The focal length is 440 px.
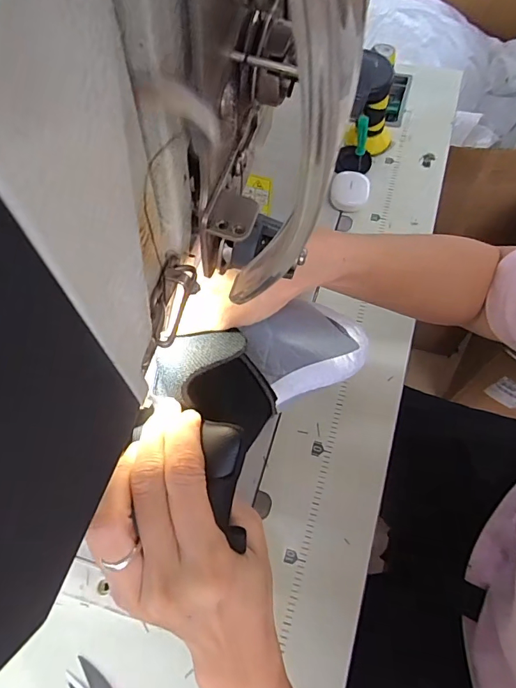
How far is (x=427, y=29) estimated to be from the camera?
2.859 feet

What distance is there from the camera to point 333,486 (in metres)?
0.421

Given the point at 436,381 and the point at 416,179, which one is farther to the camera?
the point at 436,381

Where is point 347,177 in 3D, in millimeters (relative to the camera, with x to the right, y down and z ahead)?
(110, -206, 547)

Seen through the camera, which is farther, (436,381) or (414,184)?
(436,381)

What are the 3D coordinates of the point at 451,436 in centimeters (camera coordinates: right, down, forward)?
(25.3, 12.0, 57.6)

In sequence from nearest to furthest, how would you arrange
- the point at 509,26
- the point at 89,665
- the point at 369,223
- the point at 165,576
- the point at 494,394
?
the point at 165,576 < the point at 89,665 < the point at 369,223 < the point at 494,394 < the point at 509,26

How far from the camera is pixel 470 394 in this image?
3.247 ft

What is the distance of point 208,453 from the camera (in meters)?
0.215

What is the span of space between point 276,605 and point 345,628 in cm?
6.0

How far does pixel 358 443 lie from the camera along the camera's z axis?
0.436 meters

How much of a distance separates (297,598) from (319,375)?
0.712ft

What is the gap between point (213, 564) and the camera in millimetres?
194

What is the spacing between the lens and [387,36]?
0.842 m

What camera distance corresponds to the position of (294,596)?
37.9 centimetres

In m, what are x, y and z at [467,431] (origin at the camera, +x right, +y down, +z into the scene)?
(0.275, 0.114, 0.579)

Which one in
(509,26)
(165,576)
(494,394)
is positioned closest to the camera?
(165,576)

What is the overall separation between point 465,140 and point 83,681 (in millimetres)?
999

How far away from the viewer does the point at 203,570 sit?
19.1cm

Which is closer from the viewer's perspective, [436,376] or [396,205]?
[396,205]

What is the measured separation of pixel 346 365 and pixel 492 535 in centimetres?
34.0

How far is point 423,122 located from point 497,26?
2.438 ft

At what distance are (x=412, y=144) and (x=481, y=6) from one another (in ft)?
2.535
